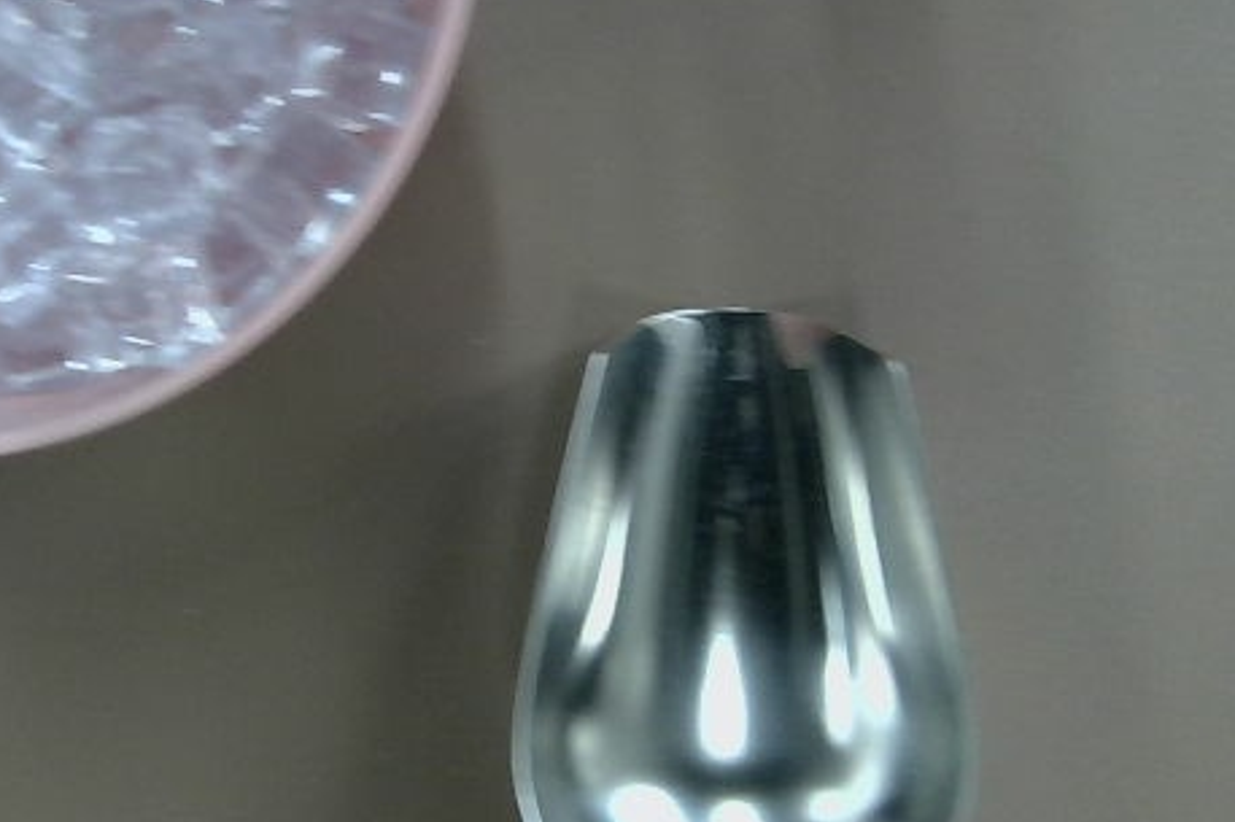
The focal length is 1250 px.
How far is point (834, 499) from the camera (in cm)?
28.5
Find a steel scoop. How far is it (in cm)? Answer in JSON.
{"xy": [742, 737], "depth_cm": 27.9}
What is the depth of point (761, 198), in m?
0.308
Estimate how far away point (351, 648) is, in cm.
31.7
